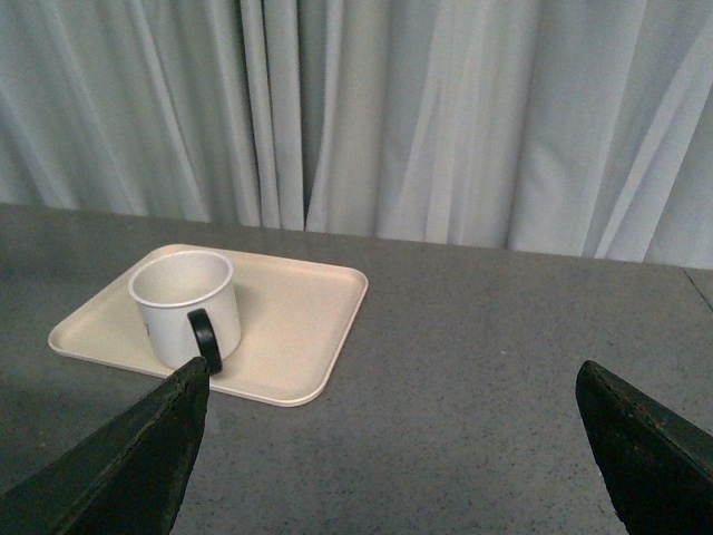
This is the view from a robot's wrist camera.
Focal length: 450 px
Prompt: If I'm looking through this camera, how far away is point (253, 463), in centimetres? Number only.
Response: 34.7

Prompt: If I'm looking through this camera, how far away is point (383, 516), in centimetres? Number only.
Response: 31.1

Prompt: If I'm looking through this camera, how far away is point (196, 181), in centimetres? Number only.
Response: 68.5

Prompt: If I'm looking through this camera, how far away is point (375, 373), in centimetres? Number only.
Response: 42.9

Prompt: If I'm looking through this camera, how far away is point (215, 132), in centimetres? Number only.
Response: 64.2

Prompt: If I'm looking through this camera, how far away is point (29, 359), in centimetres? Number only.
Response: 44.7

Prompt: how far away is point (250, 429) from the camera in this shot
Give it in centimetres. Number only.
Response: 37.4

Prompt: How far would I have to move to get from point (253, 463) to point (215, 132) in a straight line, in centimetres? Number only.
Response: 47.7

